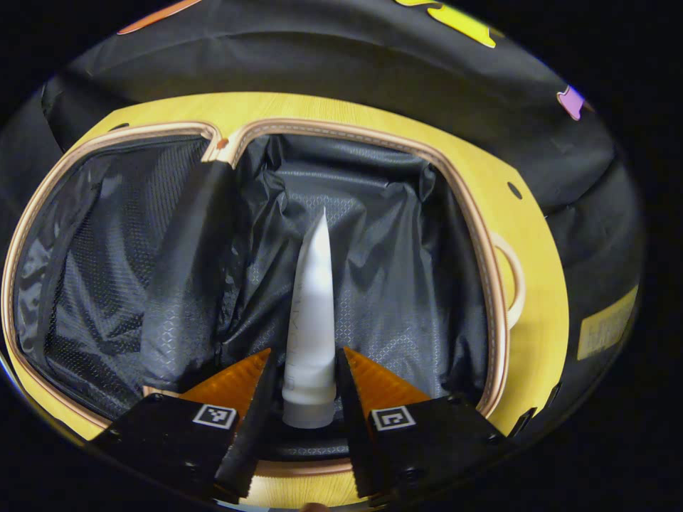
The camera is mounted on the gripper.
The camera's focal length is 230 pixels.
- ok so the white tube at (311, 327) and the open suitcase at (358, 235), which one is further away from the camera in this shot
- The farther one is the open suitcase.
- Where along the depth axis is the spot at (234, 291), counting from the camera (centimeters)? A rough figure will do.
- Maybe 13 cm.
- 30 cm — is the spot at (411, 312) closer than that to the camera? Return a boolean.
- True
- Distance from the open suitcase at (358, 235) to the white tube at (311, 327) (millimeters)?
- ~108 mm
